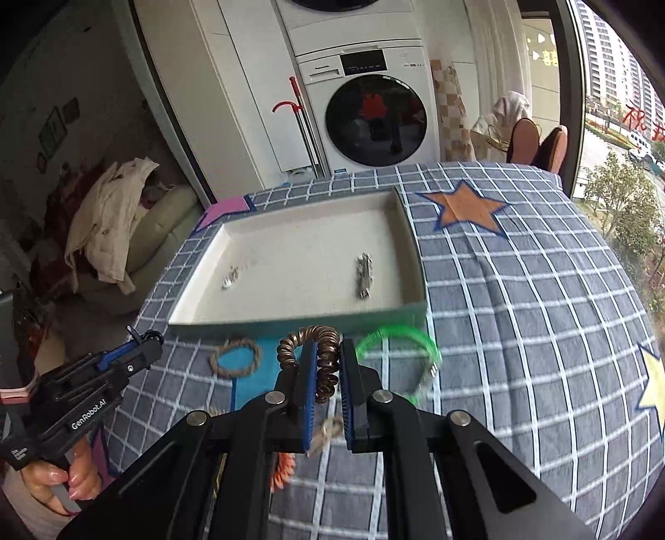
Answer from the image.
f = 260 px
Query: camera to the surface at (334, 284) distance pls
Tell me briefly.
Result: I'd say 28.2 cm.
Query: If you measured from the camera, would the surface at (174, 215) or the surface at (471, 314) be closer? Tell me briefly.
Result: Looks like the surface at (471, 314).
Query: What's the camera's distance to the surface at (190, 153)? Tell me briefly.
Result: Depth: 93.1 cm.
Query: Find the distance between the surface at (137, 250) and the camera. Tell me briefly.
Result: Depth: 87.6 cm.
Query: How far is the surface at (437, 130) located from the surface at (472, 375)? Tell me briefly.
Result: My estimate is 127.1 cm.
